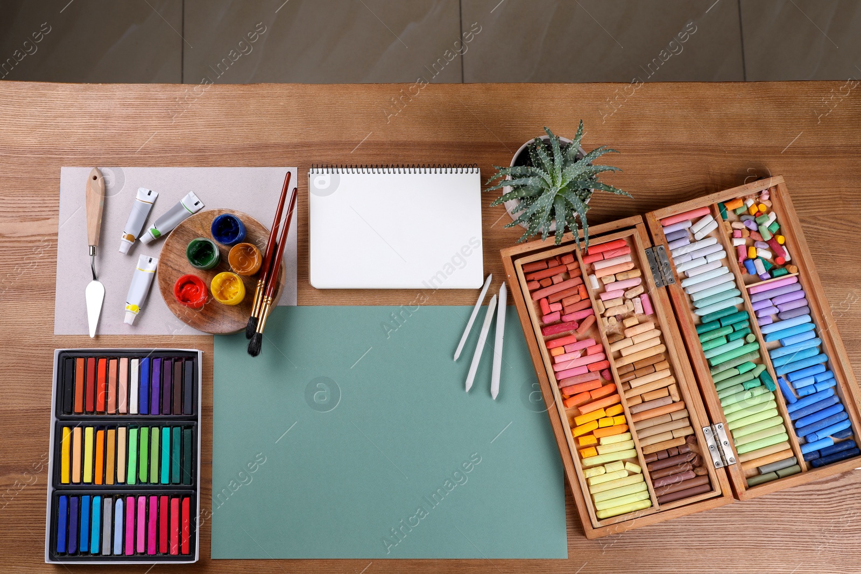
real distance the spiral notebook near column 396, row 227 to the wooden round palette near column 182, row 266 ... 25.7 cm
the wooden round palette depth from viewpoint ... 77.5 cm
depth at the white ceramic pot ... 76.6 cm
the paint tube with green cap near column 173, row 218 camera range ... 79.1 cm
range to the spiral notebook ... 79.6 cm
